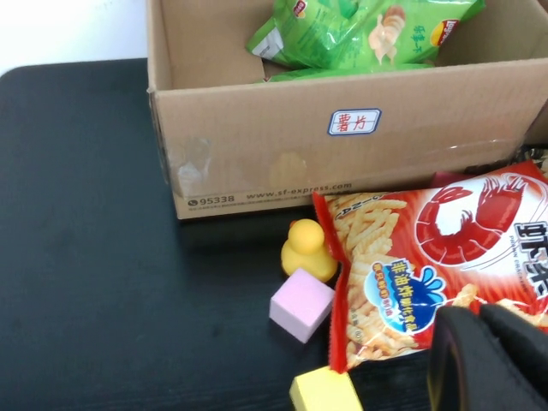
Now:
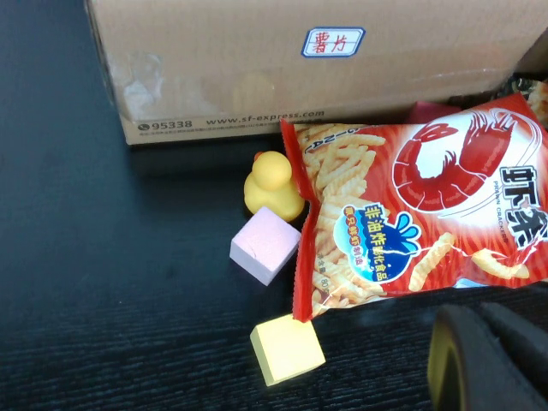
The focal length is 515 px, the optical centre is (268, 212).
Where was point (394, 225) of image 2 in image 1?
[419, 278]
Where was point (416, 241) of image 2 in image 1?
[441, 292]
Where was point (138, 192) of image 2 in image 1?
[186, 260]
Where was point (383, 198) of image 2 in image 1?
[408, 254]
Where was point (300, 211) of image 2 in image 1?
[333, 273]
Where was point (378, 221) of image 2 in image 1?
[404, 275]
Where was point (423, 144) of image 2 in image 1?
[441, 205]
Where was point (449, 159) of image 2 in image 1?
[466, 217]
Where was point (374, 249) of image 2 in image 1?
[402, 301]
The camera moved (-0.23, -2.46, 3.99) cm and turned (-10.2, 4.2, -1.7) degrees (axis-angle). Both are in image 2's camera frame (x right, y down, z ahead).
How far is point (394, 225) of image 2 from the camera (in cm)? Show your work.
Same point in image 1: (419, 278)
Lens distortion: small
Corrected for the turn = (419, 278) rotated by (10.2, -4.2, 1.7) degrees = (377, 189)
Parallax in y = 189 − 225 = -36 px
Pixels from centre = 189 − 212 = -23 px
Depth = (focal length × move down − pixels from centre × move ahead) / parallax = (515 × (-2.46) − (-23) × 3.99) / (-36) = (-1266.9 − (-91.77)) / (-36) = -1175.13 / (-36) = 32.6 cm
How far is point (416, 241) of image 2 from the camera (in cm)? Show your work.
Same point in image 1: (441, 292)
Lens distortion: small
Corrected for the turn = (441, 292) rotated by (10.2, -4.2, 1.7) degrees = (397, 203)
Parallax in y = 203 − 241 = -38 px
Pixels from centre = 203 − 212 = -9 px
Depth = (focal length × move down − pixels from centre × move ahead) / parallax = (515 × (-2.46) − (-9) × 3.99) / (-38) = (-1266.9 − (-35.91)) / (-38) = -1230.99 / (-38) = 32.4 cm
